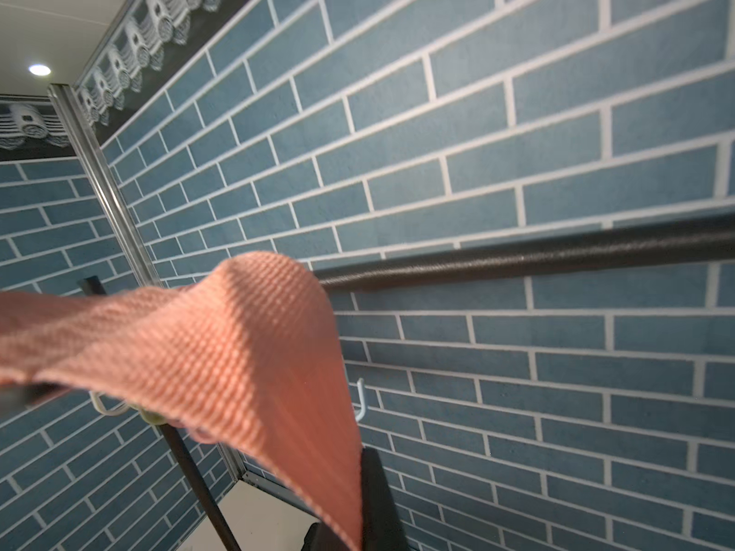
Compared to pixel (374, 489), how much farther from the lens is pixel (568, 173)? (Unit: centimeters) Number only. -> 21
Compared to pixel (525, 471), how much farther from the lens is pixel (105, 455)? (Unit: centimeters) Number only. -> 23
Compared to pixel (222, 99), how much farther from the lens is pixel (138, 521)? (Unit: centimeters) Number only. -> 24
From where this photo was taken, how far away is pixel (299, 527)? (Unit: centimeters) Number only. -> 66
